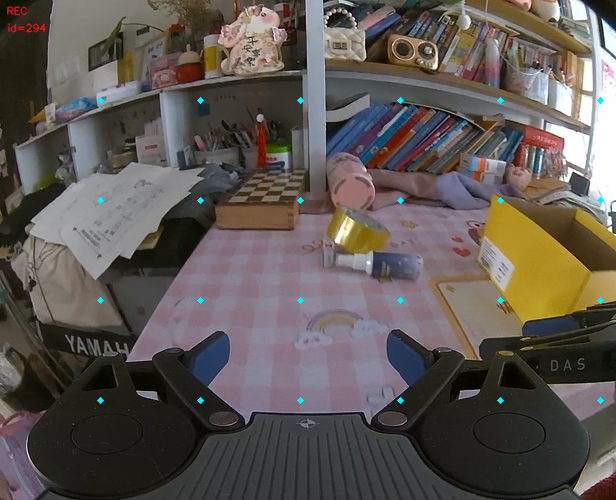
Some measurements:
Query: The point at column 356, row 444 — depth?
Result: 5.2 centimeters
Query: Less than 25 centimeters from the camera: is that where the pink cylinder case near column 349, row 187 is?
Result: No
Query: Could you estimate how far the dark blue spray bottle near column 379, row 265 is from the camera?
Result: 37.4 centimeters
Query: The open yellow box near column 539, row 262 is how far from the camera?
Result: 26.7 centimeters
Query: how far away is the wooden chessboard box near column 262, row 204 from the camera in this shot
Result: 49.5 centimeters
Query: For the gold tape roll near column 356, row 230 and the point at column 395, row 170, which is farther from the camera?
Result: The point at column 395, row 170
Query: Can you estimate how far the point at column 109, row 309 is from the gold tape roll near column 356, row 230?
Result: 52.5 centimeters
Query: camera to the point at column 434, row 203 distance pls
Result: 63.3 centimeters
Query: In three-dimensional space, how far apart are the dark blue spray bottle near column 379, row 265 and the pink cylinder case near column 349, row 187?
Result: 22.2 centimeters
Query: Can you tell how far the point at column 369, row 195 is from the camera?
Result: 55.0 centimeters
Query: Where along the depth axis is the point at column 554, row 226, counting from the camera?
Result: 38.2 centimeters
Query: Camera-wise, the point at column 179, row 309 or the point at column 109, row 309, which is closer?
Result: The point at column 179, row 309
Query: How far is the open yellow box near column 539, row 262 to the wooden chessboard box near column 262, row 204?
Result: 44.1 centimeters
